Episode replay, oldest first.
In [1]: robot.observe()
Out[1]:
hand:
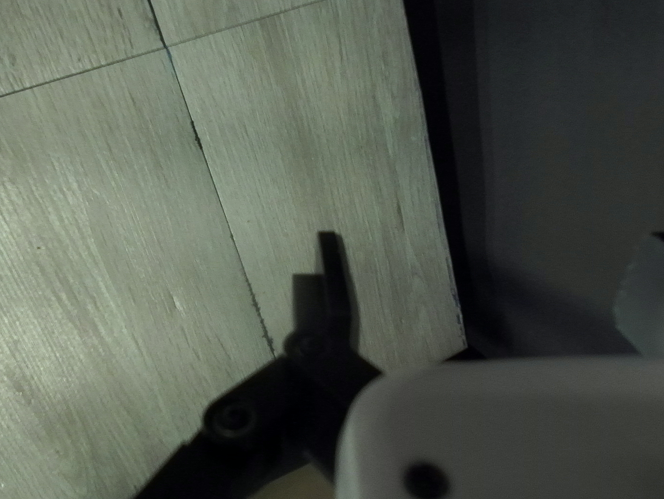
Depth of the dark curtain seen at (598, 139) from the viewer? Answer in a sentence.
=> The distance from the camera to the dark curtain seen at (598, 139) is 33 cm.
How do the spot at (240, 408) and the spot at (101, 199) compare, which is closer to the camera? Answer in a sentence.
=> Comparing how far the spot at (240, 408) and the spot at (101, 199) are from the camera, the nearer is the spot at (240, 408).
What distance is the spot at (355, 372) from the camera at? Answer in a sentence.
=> In camera coordinates, the spot at (355, 372) has a depth of 10 cm.
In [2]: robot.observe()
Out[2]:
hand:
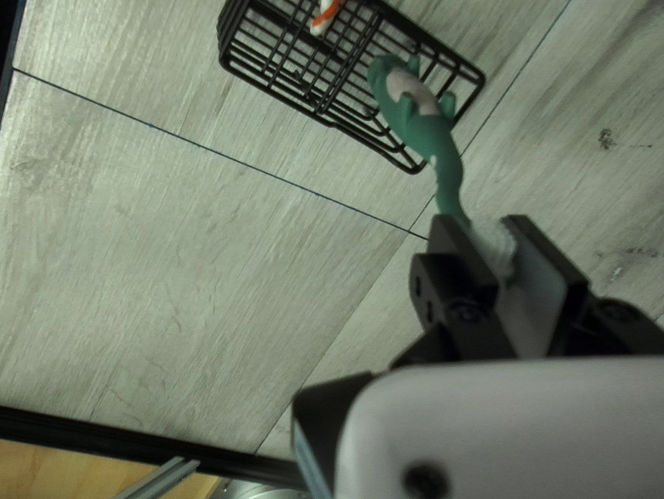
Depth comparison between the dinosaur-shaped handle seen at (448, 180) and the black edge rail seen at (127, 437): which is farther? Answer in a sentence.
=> Of the two, the dinosaur-shaped handle seen at (448, 180) and the black edge rail seen at (127, 437), the farther is the black edge rail.
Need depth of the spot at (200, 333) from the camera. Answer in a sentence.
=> From the lens, the spot at (200, 333) is about 43 cm away.
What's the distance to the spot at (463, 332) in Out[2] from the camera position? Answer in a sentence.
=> The estimated depth of the spot at (463, 332) in Out[2] from the camera is 11 cm.
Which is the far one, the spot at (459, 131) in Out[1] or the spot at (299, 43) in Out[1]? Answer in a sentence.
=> Of the spot at (459, 131) in Out[1] and the spot at (299, 43) in Out[1], the more distant from the viewpoint is the spot at (459, 131) in Out[1].
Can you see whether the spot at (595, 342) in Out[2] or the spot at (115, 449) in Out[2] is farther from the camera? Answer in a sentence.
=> As for the spot at (595, 342) in Out[2] and the spot at (115, 449) in Out[2], the farther away is the spot at (115, 449) in Out[2].
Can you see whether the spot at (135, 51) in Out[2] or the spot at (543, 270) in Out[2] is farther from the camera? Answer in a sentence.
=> Depth comparison of the spot at (135, 51) in Out[2] and the spot at (543, 270) in Out[2]: the farther is the spot at (135, 51) in Out[2].
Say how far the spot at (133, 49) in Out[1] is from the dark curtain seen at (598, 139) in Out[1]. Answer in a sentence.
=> A straight line from the spot at (133, 49) in Out[1] to the dark curtain seen at (598, 139) in Out[1] would be 29 cm long.
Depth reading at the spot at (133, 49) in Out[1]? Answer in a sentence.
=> As far as I can tell, the spot at (133, 49) in Out[1] is 28 cm from the camera.
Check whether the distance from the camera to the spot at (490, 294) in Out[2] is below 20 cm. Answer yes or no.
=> yes
